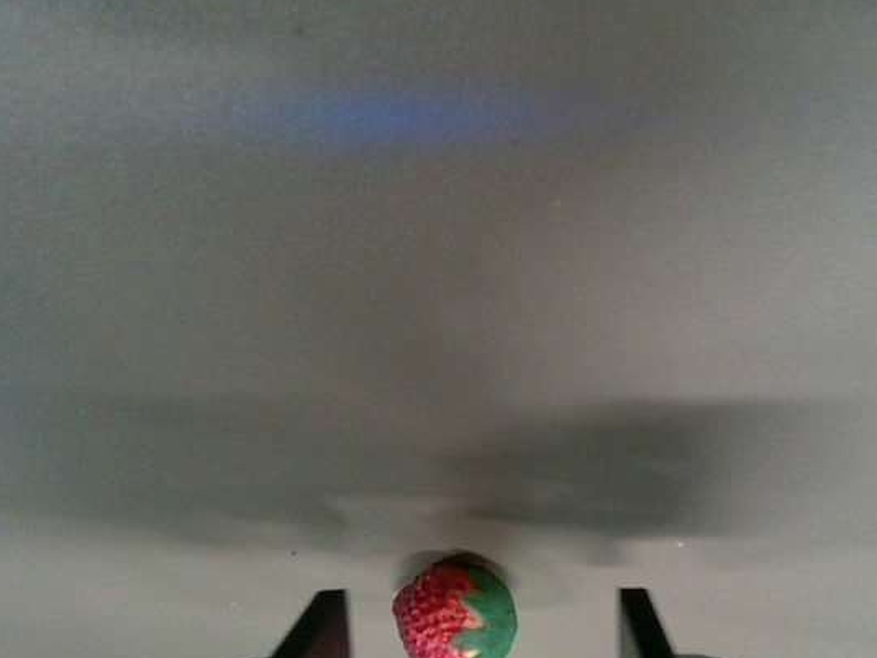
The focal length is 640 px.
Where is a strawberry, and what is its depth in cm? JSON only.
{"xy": [458, 621], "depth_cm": 16.9}
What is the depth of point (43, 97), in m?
0.101
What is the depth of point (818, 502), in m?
0.153
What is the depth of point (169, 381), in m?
0.143
